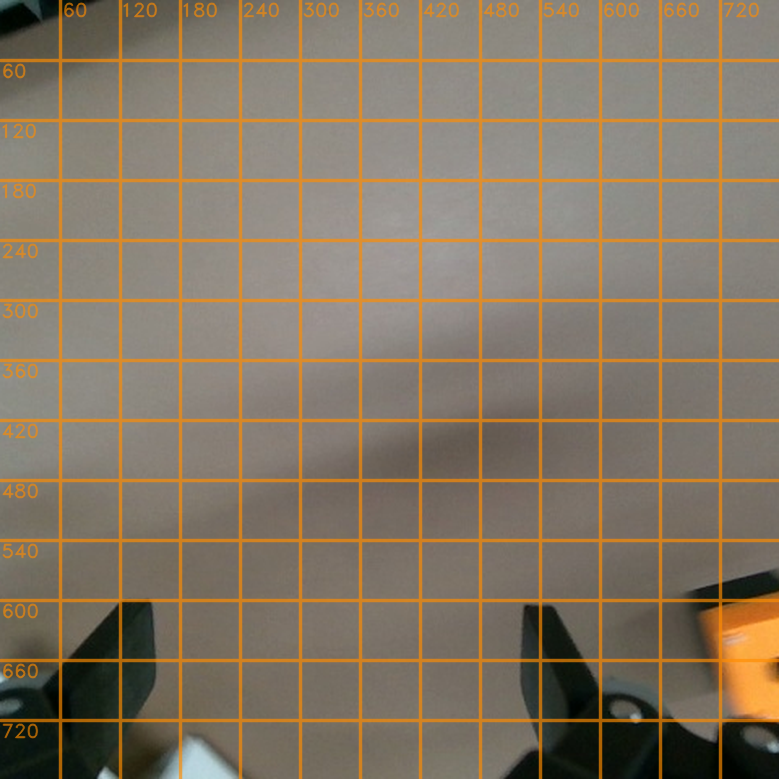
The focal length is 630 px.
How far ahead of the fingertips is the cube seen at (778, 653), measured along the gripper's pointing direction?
262 mm
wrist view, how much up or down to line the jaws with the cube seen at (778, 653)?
down: 159 mm
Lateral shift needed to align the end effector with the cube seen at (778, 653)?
right: 294 mm
